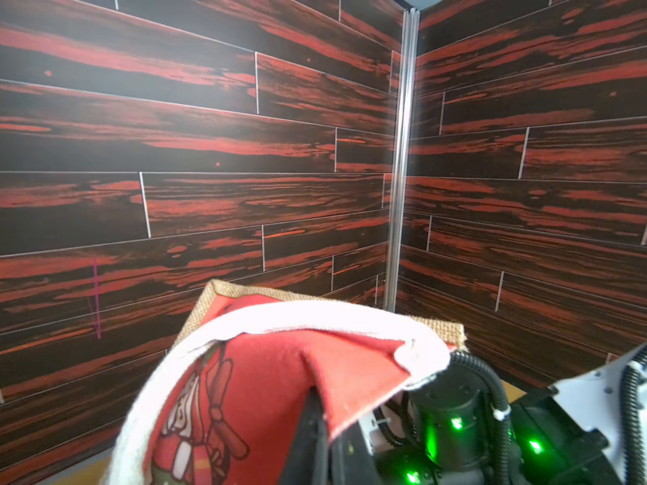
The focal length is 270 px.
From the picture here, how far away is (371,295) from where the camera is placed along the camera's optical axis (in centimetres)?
96.4

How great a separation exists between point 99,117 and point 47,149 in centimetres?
8.2

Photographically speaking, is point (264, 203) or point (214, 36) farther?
point (264, 203)

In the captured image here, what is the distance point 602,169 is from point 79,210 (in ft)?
3.182

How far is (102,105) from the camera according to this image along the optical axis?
1.396 ft

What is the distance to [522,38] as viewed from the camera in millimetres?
635

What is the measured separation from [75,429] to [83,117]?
502mm

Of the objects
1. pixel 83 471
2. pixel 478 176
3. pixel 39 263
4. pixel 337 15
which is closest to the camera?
pixel 39 263

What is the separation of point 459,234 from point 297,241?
0.471 m

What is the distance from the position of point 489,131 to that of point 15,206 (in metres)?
0.950

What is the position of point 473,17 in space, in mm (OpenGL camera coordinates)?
(386, 543, -707)

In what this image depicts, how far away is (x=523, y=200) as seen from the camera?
66.7 centimetres

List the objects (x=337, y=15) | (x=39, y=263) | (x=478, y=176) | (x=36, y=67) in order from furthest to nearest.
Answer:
(x=478, y=176), (x=337, y=15), (x=39, y=263), (x=36, y=67)

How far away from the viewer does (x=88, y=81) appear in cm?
41.1

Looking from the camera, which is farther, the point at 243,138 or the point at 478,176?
the point at 478,176

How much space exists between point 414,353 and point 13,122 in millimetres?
564

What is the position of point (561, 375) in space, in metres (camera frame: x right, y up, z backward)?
(0.567, -0.296, -0.642)

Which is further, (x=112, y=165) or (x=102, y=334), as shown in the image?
(x=102, y=334)

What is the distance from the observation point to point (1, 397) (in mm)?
416

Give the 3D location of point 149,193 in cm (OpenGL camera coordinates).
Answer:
(-31.2, 8.1, -48.7)

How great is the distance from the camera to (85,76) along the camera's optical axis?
1.340 feet

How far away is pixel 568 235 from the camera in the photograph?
1.995ft

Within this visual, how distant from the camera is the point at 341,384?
81mm
